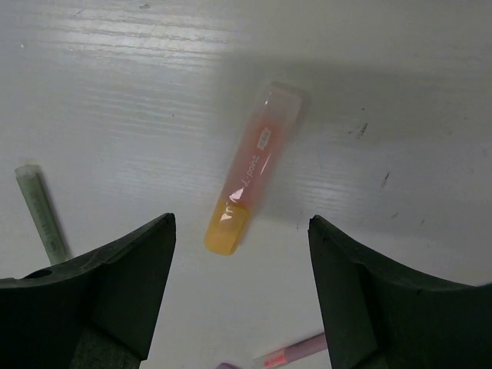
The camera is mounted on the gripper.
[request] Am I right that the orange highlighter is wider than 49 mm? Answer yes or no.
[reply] No.
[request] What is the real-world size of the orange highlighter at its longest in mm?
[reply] 114
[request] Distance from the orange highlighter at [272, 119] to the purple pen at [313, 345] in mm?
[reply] 205
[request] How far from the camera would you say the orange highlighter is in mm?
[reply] 170
